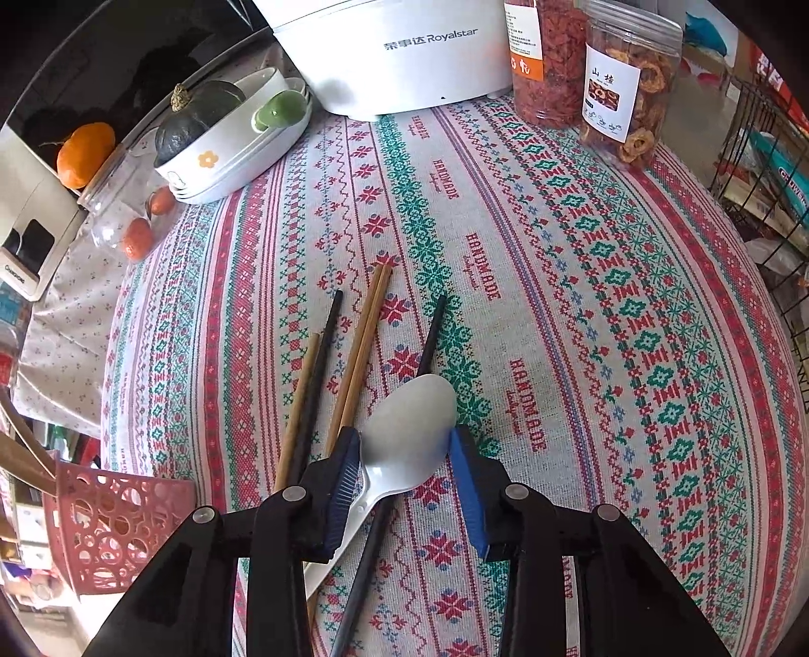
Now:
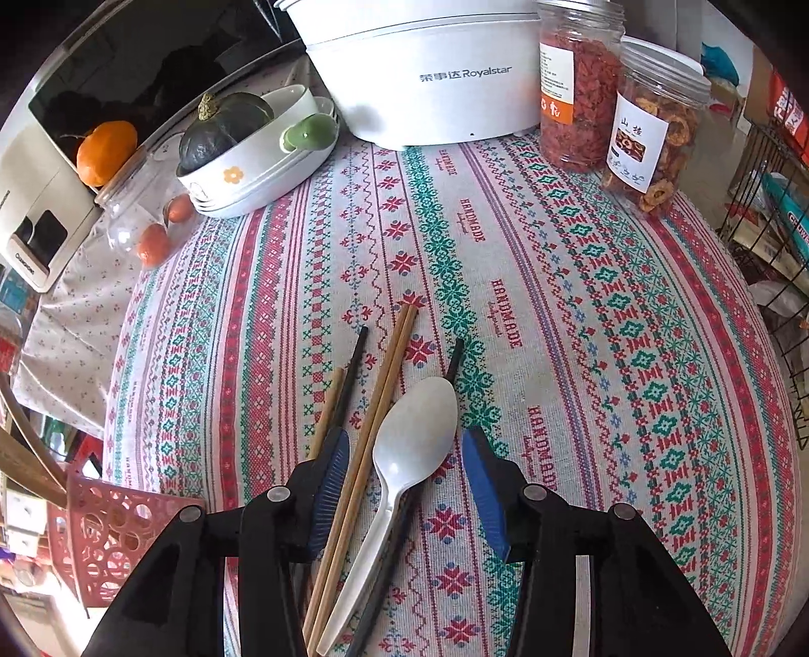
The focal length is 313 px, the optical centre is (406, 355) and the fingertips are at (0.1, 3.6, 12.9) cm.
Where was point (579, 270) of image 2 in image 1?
[558, 220]
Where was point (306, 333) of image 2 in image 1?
[283, 303]
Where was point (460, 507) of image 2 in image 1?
[443, 469]
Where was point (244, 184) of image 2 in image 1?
[219, 167]
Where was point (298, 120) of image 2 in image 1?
[267, 99]
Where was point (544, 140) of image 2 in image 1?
[518, 99]
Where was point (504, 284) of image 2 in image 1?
[480, 237]
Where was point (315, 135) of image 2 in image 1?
[285, 112]
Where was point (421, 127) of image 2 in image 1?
[391, 94]
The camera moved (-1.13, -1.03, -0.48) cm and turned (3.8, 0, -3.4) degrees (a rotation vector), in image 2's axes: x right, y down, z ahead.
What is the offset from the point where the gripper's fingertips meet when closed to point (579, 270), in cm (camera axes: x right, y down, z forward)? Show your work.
Match in image 1: (558, 220)
Lens distortion: large, but it has little effect on this depth
Without the rotation = (558, 220) rotated by (-3.8, 0, 3.4) degrees = (561, 253)
Shift in x = 561 − 579 = -18 px
Pixels from centre = 561 − 406 = 155 px
Depth = (focal length × move right − pixels from centre × move ahead) ÷ shift = (313 × (-1.13) − 155 × (-0.48)) ÷ (-18) = (-353.69 − (-74.4)) ÷ (-18) = -279.29 ÷ (-18) = 15.5 cm
Right of the camera ≈ 9.9 cm
Down from the camera ≈ -4.9 cm
From the fingertips = (right, down, depth) − fingertips = (9.9, -4.9, 15.5) − (0.1, 3.6, 12.9) = (9.8, -8.5, 2.6) cm
Between the fingers? no
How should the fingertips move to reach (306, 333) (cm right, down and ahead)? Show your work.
Match in image 1: (283, 303)
Lens distortion: too large to triangulate
Depth ≈ 17.6 cm
Right of the camera ≈ -5.8 cm
Down from the camera ≈ -1.3 cm
From the fingertips = (right, down, depth) − fingertips = (-5.8, -1.3, 17.6) − (0.1, 3.6, 12.9) = (-5.9, -4.9, 4.7) cm
Between the fingers? no
